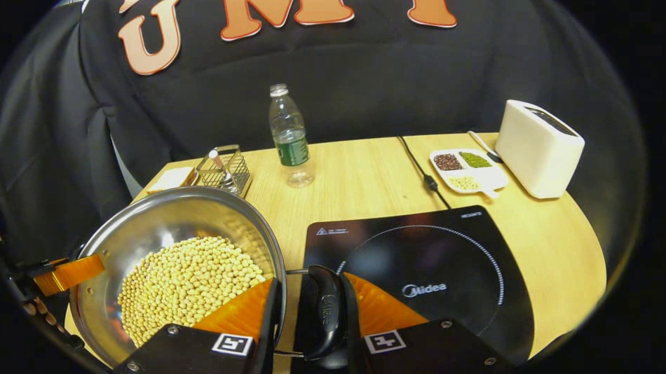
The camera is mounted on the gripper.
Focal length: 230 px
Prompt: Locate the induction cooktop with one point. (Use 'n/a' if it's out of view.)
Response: (416, 272)

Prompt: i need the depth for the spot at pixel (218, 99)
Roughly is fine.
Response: 56 cm

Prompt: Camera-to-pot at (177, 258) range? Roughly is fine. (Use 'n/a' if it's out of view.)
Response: 21 cm

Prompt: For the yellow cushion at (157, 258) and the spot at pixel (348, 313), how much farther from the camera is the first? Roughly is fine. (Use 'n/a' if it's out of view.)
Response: n/a

